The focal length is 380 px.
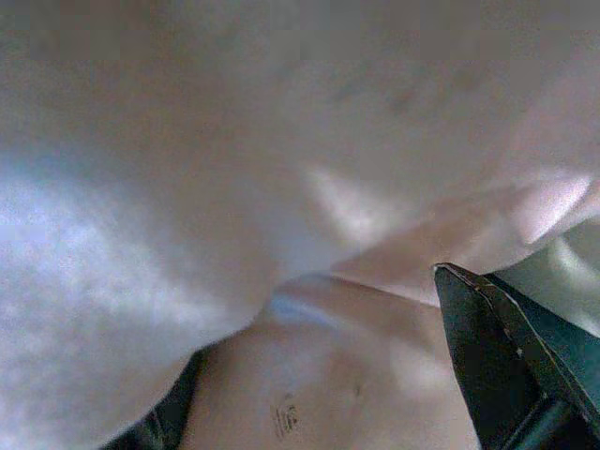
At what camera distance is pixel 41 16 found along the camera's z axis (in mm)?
87

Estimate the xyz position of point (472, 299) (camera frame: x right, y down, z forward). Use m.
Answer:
(0.037, 0.017, 0.084)

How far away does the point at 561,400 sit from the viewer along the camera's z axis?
60 millimetres

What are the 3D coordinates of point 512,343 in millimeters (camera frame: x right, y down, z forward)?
(39, 22, 71)

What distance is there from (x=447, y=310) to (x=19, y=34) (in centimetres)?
11.9

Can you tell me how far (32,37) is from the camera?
0.281ft

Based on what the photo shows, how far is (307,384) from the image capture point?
92 millimetres

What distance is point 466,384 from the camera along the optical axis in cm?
9.1

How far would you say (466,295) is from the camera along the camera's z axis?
86mm

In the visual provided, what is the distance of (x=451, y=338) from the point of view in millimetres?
93

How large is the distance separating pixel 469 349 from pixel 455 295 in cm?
1.2

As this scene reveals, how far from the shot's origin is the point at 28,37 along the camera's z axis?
0.280 ft

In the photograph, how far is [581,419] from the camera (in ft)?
0.206

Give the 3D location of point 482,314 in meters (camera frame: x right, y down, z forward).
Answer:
(0.038, 0.019, 0.079)
